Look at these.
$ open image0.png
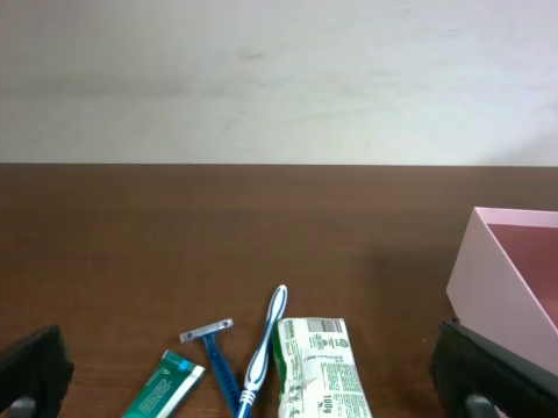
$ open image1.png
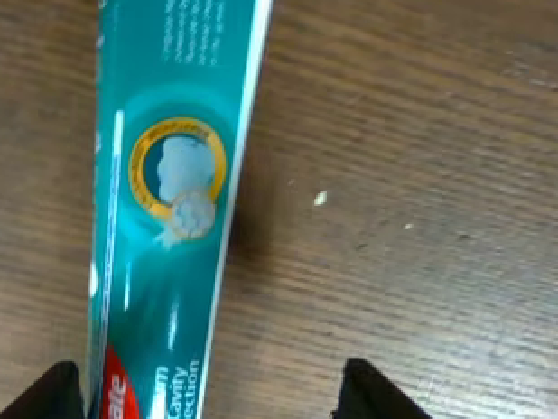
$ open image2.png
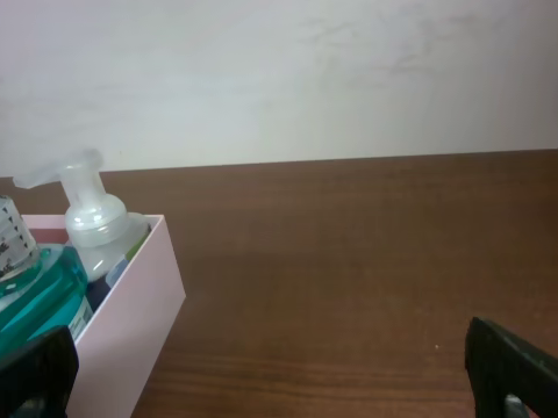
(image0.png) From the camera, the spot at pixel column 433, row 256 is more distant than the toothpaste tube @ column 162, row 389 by 0.163 meters.
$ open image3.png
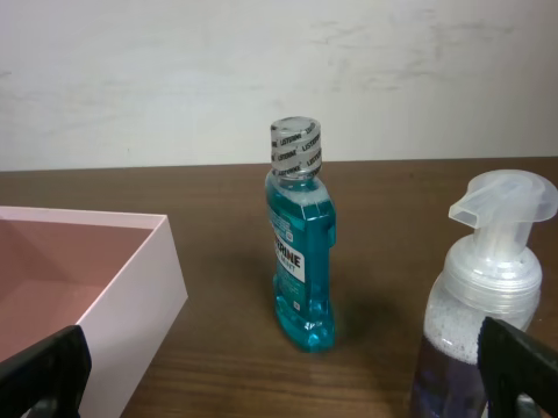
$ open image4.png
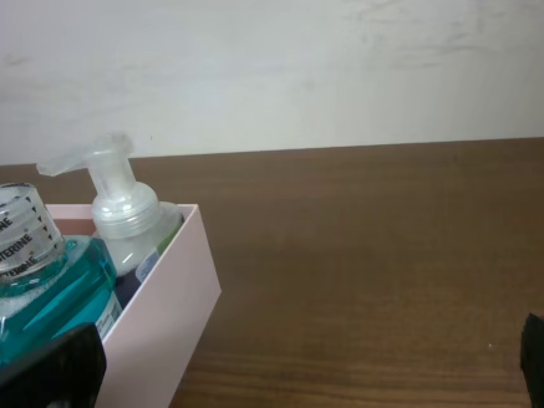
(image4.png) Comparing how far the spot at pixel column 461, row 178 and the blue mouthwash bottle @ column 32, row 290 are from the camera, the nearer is the blue mouthwash bottle @ column 32, row 290.
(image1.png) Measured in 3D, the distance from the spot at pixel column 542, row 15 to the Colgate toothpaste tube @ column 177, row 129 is 0.070 meters.
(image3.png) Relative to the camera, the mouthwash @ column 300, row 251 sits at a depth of 0.252 meters.
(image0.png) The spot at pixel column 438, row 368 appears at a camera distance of 0.095 meters.
